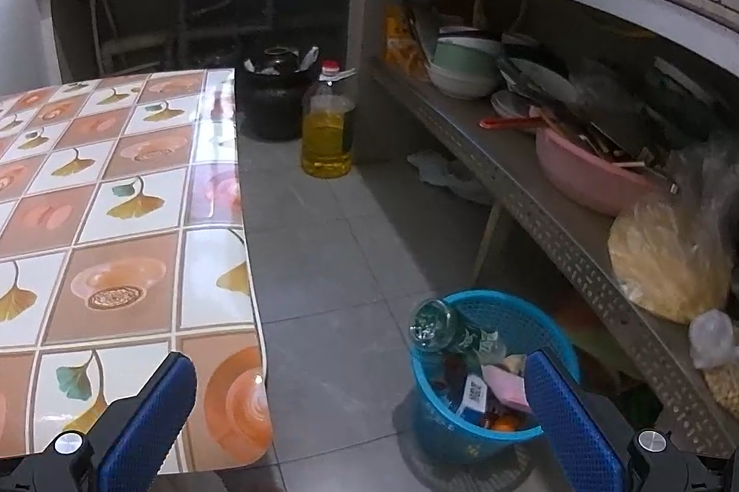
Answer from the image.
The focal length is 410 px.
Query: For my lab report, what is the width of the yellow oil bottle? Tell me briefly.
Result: Around 145 mm, I'd say.
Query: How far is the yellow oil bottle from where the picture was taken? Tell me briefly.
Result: Roughly 1147 mm.
